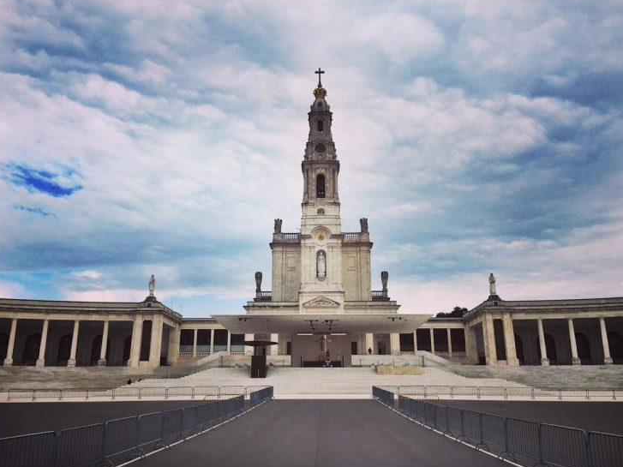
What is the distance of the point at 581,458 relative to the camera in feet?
38.5

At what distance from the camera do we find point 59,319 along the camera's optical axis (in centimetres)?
5802

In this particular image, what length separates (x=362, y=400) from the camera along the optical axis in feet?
103

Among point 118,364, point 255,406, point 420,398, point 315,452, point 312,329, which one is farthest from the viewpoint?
point 118,364

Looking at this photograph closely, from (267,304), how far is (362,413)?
4393 cm

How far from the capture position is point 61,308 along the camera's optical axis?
57.7 metres

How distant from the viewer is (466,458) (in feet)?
40.5

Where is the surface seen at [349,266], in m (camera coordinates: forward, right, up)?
(72.49, 5.76, -4.98)

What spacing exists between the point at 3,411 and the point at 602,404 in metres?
34.2

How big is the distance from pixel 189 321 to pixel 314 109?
37809 mm

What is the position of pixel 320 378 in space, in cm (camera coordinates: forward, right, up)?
(4254, 85, -1298)

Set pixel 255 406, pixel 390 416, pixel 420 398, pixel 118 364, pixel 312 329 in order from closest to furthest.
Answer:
pixel 390 416 < pixel 255 406 < pixel 420 398 < pixel 312 329 < pixel 118 364

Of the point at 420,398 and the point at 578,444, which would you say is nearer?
the point at 578,444

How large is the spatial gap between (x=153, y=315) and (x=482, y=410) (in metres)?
45.2

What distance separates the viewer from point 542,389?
39.4 metres

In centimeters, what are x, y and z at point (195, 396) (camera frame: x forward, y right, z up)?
(3492, -848, -1195)

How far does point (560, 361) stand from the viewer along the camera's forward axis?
6535cm

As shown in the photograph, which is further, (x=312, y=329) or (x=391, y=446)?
(x=312, y=329)

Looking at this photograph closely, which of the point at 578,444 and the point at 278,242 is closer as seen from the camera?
the point at 578,444

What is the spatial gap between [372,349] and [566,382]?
26761 mm

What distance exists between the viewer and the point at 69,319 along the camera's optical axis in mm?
58006

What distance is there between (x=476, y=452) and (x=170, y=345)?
2360 inches

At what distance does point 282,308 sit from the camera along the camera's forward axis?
66442mm
